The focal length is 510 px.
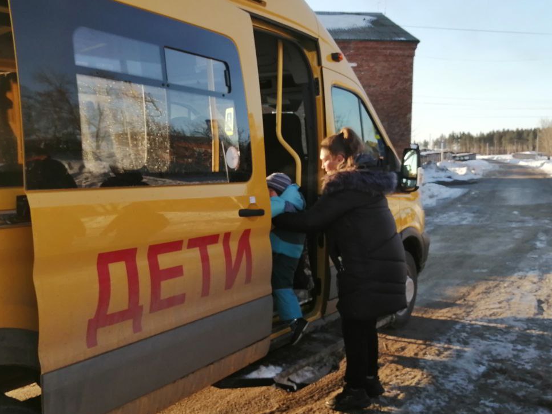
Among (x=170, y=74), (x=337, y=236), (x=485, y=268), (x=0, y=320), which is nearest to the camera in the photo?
(x=0, y=320)

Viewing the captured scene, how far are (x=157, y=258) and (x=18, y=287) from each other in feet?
2.15

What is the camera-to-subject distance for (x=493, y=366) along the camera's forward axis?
4.37 metres

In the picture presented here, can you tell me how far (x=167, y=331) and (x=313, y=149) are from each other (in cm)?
216

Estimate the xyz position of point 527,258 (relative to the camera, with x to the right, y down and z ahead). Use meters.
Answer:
(4.13, 0.84, 8.46)

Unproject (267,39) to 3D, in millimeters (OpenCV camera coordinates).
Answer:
(-67, -1359, 4123)

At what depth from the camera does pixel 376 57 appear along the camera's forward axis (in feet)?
89.3

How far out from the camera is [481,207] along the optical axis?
15587 mm

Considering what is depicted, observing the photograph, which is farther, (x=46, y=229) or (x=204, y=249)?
(x=204, y=249)

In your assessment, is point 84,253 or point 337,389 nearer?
point 84,253

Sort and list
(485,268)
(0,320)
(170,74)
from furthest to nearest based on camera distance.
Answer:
1. (485,268)
2. (170,74)
3. (0,320)

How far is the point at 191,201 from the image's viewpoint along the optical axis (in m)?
2.68

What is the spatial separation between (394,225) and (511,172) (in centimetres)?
3610

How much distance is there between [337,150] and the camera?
3586 mm

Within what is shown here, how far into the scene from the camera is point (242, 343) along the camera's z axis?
312 cm

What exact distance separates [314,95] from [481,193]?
1755cm

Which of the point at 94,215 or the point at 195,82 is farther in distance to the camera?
the point at 195,82

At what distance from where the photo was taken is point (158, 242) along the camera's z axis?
2.46 m

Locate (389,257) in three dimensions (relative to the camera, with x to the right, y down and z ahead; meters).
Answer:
(0.79, 0.35, 3.58)

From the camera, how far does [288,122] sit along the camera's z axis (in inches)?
178

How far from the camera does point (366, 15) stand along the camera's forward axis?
30.5 metres

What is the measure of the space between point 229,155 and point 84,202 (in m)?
1.10

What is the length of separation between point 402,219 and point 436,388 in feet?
5.42
